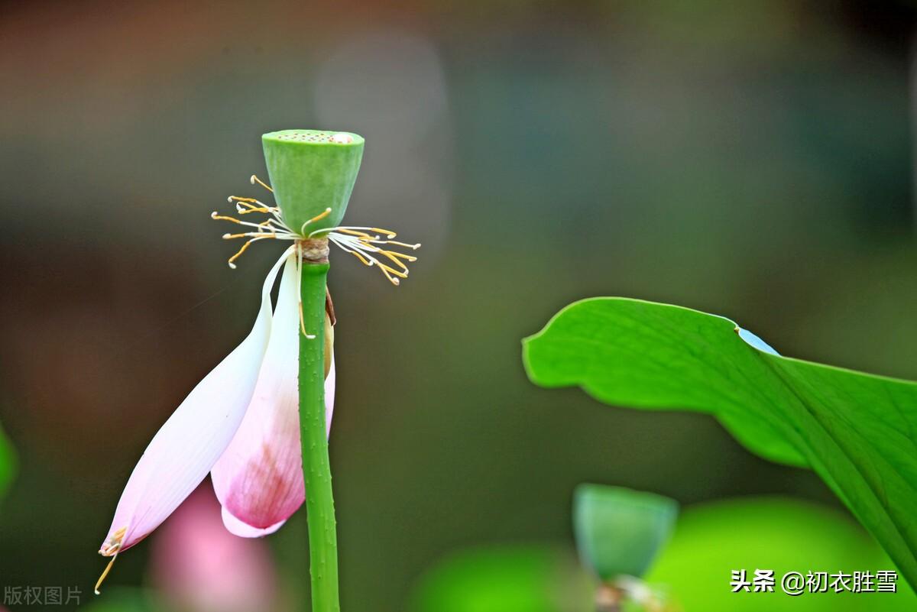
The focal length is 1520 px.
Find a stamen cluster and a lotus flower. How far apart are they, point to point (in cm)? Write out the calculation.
Stamen cluster: pixel (338, 235), depth ≈ 54.5 cm
Lotus flower: pixel (264, 361), depth ≈ 52.1 cm
Difference across the image ≈ 5.0 cm
Depth difference = 54.5 - 52.1 = 2.4 cm
Distance = √(difference across the image² + depth difference²) = √(5.0² + 2.4²) = 5.5 cm
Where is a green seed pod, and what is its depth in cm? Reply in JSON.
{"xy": [312, 175], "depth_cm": 49.4}
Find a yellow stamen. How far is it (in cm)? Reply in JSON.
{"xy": [111, 552], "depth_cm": 49.5}
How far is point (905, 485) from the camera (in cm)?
60.2
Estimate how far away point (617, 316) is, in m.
0.636
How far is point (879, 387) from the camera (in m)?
0.557
